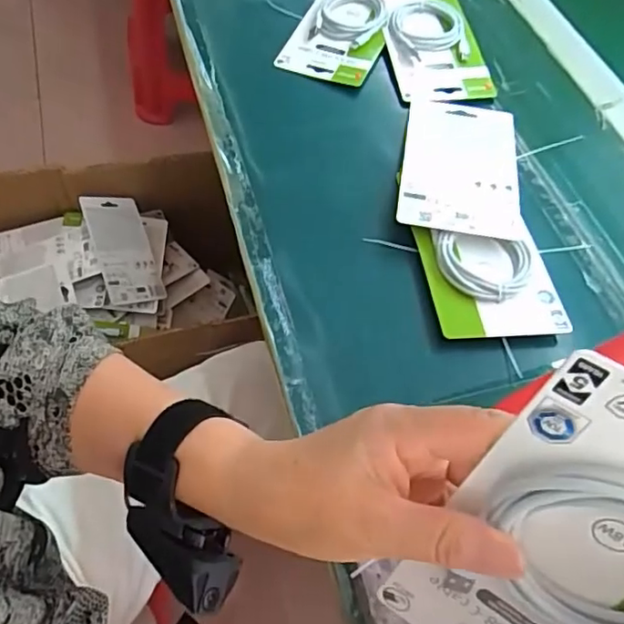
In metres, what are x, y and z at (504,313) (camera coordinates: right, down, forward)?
(0.150, 0.000, 0.469)

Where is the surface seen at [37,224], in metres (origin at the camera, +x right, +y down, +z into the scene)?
(-0.453, -0.144, 0.897)

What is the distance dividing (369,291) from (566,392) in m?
0.286

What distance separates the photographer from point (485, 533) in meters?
0.230

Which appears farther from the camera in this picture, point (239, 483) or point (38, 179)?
point (38, 179)

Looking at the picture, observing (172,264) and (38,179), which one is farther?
(172,264)

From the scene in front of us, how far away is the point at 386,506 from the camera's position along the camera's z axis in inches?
9.35

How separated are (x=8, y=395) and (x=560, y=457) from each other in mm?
274

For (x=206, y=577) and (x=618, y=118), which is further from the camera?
(x=618, y=118)

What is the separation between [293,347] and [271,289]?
0.055 m

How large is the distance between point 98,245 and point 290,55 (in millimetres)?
415

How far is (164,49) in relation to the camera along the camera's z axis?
5.479 ft

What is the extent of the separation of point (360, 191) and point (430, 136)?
0.109 meters

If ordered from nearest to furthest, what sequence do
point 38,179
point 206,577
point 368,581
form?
point 206,577 < point 368,581 < point 38,179

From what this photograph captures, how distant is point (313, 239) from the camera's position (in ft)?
1.644

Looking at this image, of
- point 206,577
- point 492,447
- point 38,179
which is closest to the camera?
point 492,447

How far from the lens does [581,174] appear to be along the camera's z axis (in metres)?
0.614

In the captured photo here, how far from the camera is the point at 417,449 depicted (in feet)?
0.789

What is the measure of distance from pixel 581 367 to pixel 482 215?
1.047 ft

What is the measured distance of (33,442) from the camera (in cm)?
32.9

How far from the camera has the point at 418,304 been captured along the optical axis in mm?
477

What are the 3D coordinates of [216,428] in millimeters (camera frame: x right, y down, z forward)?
(-48, 57, 286)

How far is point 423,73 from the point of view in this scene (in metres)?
0.616
